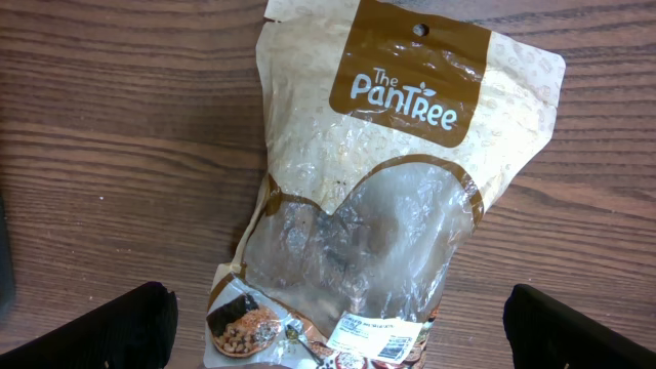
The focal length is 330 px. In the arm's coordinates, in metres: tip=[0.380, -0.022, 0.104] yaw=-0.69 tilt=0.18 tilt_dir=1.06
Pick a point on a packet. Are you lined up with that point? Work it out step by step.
Packet: pixel (411, 98)
Where the gripper would land: (334, 210)
Error right in the image: about 0.036 m
Error up in the image: about 0.055 m
Image right, in the arm's axes = (cos(yaw), sin(yaw)) = (cos(-0.69), sin(-0.69)) = (0.771, -0.637)
Image up, in the arm's axes = (-sin(yaw), cos(yaw)) = (0.637, 0.771)
Move = error right * image right + error up * image up = 0.036 * (0.771, -0.637) + 0.055 * (0.637, 0.771) = (0.063, 0.019) m
Target = tip + move = (0.380, -0.022) + (0.063, 0.019) = (0.443, -0.003) m
Length of the move = sqrt(0.063^2 + 0.019^2) = 0.066 m
Lined up (within 0.02 m)? 0.066 >= 0.02, so no
